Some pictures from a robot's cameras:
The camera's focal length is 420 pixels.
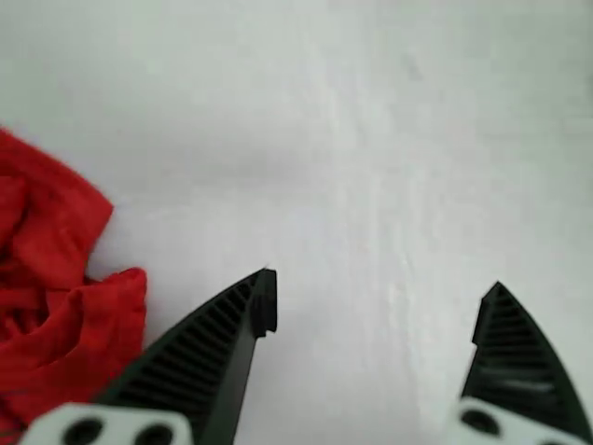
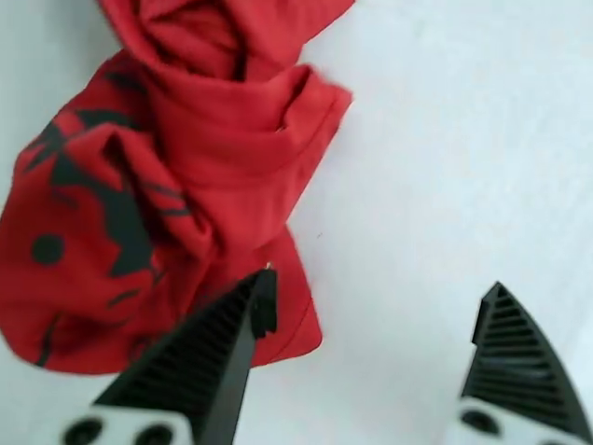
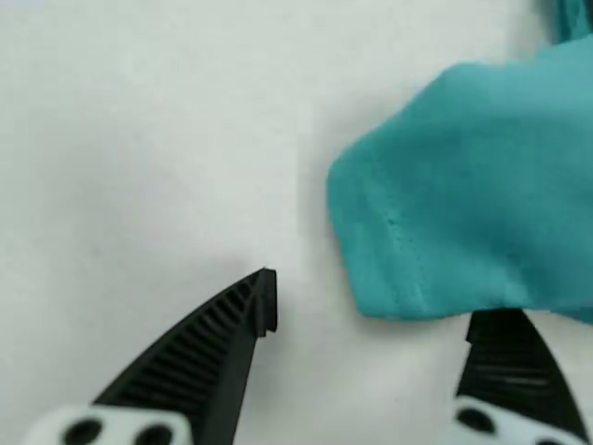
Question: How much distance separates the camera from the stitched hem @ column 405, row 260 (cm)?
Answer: 12.0

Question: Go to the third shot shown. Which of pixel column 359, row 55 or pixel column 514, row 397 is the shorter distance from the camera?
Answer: pixel column 514, row 397

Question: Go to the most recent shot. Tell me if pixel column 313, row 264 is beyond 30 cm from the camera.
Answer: nope

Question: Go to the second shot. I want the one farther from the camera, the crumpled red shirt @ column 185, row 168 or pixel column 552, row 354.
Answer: crumpled red shirt @ column 185, row 168

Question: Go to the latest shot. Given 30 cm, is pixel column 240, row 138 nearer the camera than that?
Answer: yep

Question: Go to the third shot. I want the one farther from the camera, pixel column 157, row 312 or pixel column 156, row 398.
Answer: pixel column 157, row 312

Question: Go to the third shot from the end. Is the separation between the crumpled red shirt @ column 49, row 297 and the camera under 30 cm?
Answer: yep

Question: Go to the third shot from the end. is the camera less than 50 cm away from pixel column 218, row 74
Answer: yep

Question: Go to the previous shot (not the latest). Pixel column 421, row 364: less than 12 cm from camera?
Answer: nope

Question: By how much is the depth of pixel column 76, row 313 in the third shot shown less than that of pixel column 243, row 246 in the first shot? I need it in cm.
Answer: 3.3

